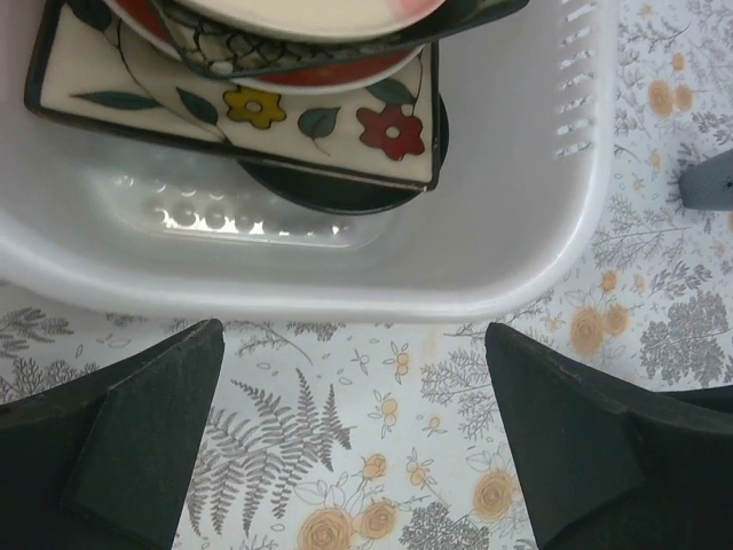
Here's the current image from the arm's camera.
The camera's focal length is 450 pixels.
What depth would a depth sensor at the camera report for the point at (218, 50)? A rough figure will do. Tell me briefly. Measured from the camera, the point at (218, 50) is 19cm away.
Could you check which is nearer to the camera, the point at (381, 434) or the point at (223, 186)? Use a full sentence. Between the point at (381, 434) and the point at (223, 186), the one more in the foreground is the point at (223, 186).
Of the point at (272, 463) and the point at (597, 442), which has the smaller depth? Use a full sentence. Depth-wise, of the point at (272, 463) and the point at (597, 442), the nearer is the point at (597, 442).
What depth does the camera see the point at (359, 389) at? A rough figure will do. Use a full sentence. Relative to the camera, the point at (359, 389) sits at a depth of 32cm.
